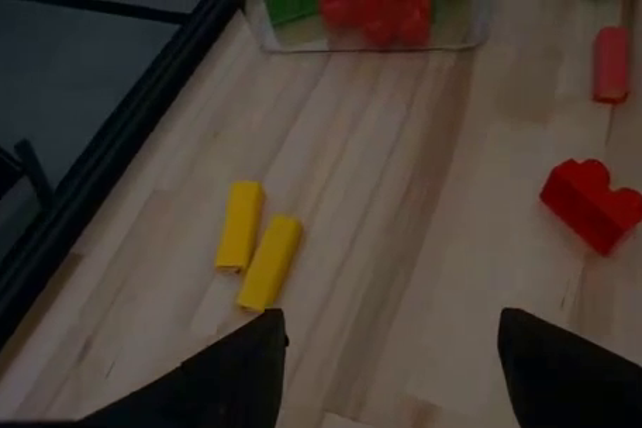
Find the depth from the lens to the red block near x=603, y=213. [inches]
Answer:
Maybe 12 inches.
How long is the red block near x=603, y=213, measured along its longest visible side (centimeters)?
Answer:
I make the red block near x=603, y=213 about 6 centimeters.
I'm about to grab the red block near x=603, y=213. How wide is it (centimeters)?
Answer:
Somewhere near 4 centimeters.
